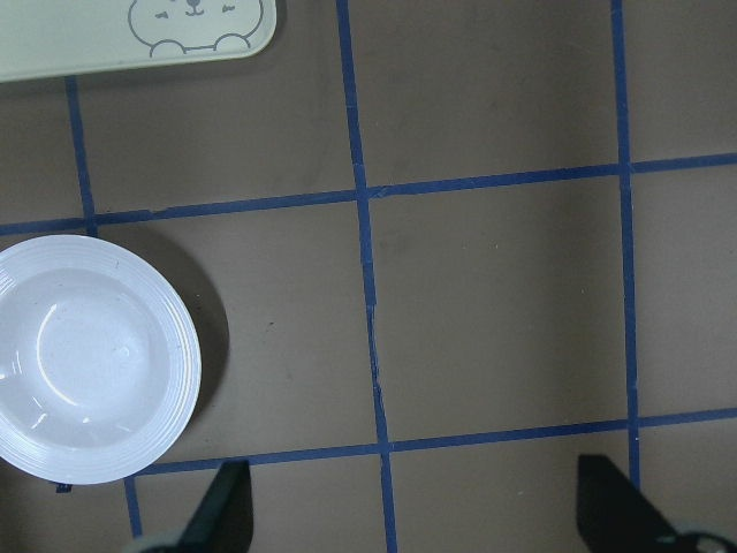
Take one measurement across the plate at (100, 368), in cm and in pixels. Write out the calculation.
Physical size ≈ 21.6 cm
Edges: (100, 240), (100, 482)
Size in pixels = 482 − 240 = 242 px
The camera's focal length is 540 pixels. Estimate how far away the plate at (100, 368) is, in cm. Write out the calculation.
Distance from the camera = focal length × physical size ÷ size in pixels = 540 × 21.6 ÷ 242 = 48.2 cm
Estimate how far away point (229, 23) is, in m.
0.462
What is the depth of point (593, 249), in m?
0.491
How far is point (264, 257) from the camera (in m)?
0.487
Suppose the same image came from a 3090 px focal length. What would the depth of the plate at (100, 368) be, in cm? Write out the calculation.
Distance from the camera = focal length × physical size ÷ size in pixels = 3090 × 21.6 ÷ 242 = 275.8 cm
